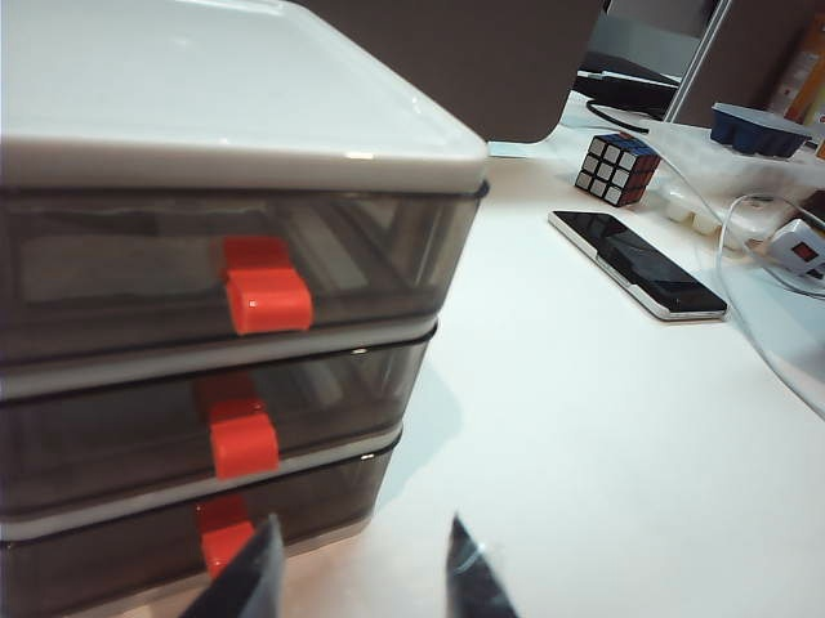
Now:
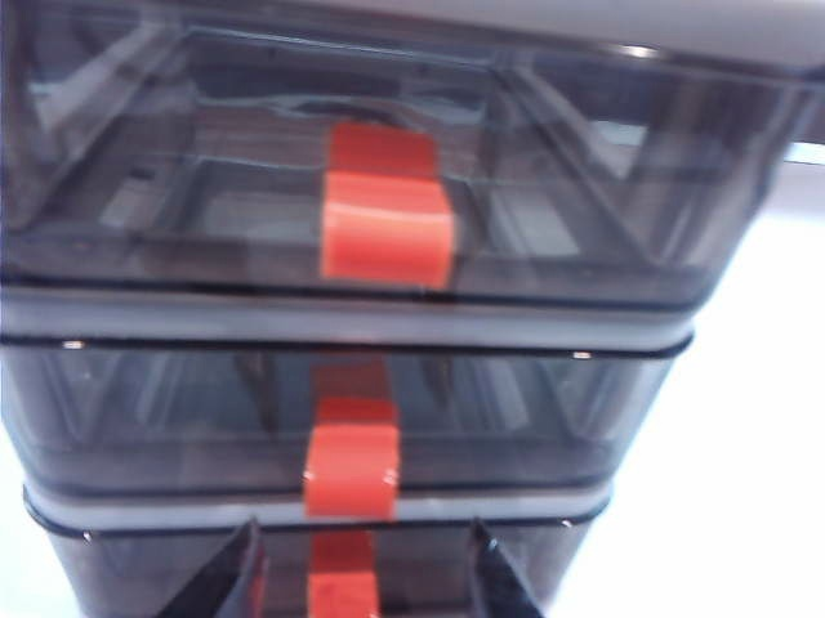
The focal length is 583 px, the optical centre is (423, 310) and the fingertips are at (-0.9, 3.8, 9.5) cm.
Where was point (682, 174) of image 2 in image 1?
[421, 229]
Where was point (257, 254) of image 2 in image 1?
[173, 320]
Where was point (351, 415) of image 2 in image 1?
[236, 411]
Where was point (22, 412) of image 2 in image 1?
out of view
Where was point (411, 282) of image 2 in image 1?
[292, 327]
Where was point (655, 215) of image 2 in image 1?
[409, 255]
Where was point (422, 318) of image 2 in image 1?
[281, 342]
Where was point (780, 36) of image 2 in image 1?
[457, 176]
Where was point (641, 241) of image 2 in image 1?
[402, 272]
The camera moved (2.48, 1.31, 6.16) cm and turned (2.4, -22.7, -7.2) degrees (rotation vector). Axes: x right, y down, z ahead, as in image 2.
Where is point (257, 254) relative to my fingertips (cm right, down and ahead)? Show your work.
Same point in image 1: (173, 320)
Lens distortion: small
With the camera's turn undone = (173, 320) rotated by (-2.4, 22.7, 7.2) degrees = (416, 328)
Shift in x = 416 - 257 = 159 px
Pixels from centre = 416 - 423 = -7 px
Depth = (focal length * move right - pixels from centre * move ahead) / shift = (583 * 2.48 - (-7) * 6.16) / 159 = (1445.84 - (-43.12)) / 159 = 1488.96 / 159 = 9.4 cm
Right of the camera = (x - centre x) * depth / focal length = (257 - 423) * 9.4 / 583 = -2.7 cm
Down from the camera = (y - centre y) * depth / focal length = (254 - 310) * 9.4 / 583 = -0.9 cm
From the fingertips = (right, down, depth) - fingertips = (-2.7, -0.9, 9.4) - (-0.9, 3.8, 9.5) = (-1.8, -4.7, -0.1) cm
Between the fingers? no
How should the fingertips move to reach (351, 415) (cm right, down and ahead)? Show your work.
Same point in image 1: (236, 411)
Lens distortion: small
With the camera's turn undone = (236, 411) rotated by (-2.4, 22.7, 7.2) degrees = (460, 422)
Shift in x = 460 - 351 = 109 px
Pixels from centre = 460 - 423 = 37 px
Depth = (focal length * move right - pixels from centre * move ahead) / shift = (583 * 2.48 - 37 * 6.16) / 109 = (1445.84 - 227.92) / 109 = 1217.92 / 109 = 11.2 cm
Right of the camera = (x - centre x) * depth / focal length = (351 - 423) * 11.2 / 583 = -1.4 cm
Down from the camera = (y - centre y) * depth / focal length = (415 - 310) * 11.2 / 583 = 2.0 cm
From the fingertips = (right, down, depth) - fingertips = (-1.4, 2.0, 11.2) - (-0.9, 3.8, 9.5) = (-0.5, -1.8, 1.7) cm
Between the fingers? no
